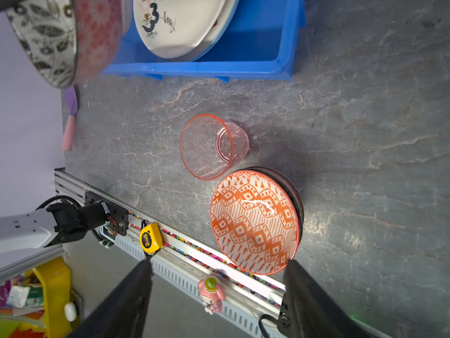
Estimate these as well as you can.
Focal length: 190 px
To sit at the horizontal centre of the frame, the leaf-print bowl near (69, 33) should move right.
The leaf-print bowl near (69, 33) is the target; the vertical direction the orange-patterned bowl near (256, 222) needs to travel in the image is up.
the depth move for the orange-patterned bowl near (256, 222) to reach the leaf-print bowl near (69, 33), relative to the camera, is closer
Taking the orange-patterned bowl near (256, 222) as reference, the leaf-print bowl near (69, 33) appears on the left side in the photo.
